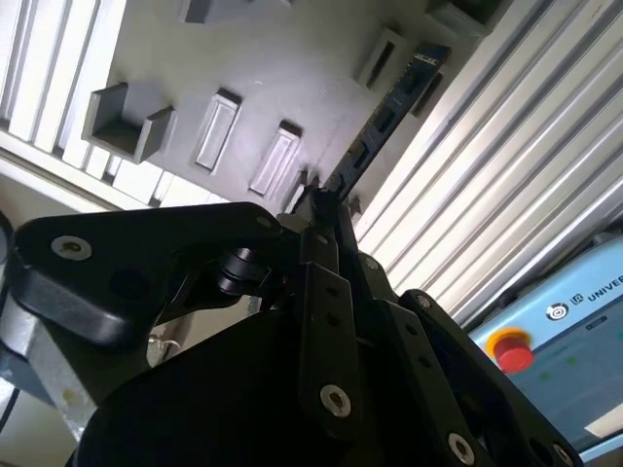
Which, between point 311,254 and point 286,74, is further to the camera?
point 286,74

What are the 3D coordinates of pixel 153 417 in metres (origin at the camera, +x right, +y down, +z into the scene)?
(-0.023, 0.027, 0.055)

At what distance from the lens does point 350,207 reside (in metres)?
0.29

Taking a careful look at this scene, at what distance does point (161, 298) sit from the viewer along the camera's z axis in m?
0.07

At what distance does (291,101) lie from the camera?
264mm

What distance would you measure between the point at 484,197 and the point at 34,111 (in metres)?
0.35

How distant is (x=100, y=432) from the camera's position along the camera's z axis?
1.98 inches

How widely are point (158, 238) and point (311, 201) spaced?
77 mm

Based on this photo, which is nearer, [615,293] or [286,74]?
[286,74]

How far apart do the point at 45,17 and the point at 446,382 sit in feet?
1.03

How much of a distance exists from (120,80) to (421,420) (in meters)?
0.28

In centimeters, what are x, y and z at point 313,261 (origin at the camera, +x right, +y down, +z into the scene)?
(0.1, 0.8, 10.4)

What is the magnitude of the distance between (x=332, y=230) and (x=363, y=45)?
165 mm

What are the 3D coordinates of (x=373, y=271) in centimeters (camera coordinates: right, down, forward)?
(2.0, 1.2, 12.1)

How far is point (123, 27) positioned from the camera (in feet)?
0.81

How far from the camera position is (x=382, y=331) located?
9.1 centimetres

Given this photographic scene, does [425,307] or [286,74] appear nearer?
[425,307]

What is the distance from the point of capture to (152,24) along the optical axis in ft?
0.80

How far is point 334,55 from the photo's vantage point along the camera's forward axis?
0.821 feet

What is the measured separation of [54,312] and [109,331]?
0.40 inches

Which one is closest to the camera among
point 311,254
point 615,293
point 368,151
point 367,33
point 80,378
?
point 80,378

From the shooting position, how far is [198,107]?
0.878ft

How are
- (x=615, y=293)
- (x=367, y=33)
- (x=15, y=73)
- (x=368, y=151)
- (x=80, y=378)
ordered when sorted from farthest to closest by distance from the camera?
(x=615, y=293)
(x=15, y=73)
(x=367, y=33)
(x=368, y=151)
(x=80, y=378)
